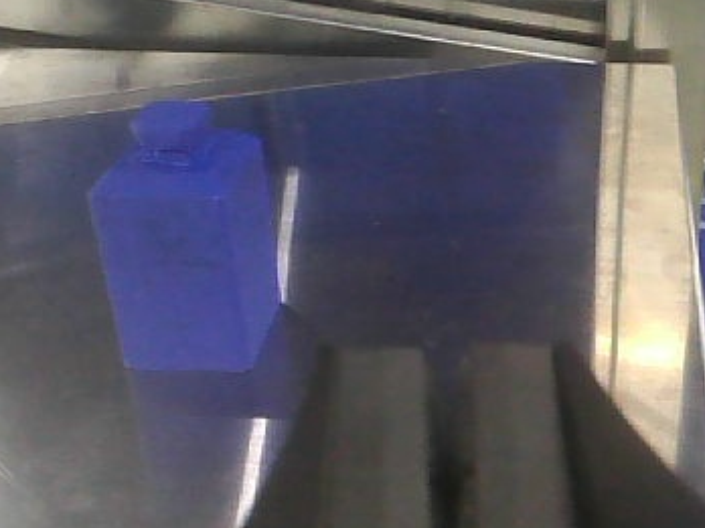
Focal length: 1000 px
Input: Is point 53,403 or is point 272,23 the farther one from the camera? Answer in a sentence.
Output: Point 272,23 is deeper.
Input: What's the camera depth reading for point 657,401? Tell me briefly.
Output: 12.6 in or so.
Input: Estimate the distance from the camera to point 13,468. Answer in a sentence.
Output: Its depth is about 12.4 in.
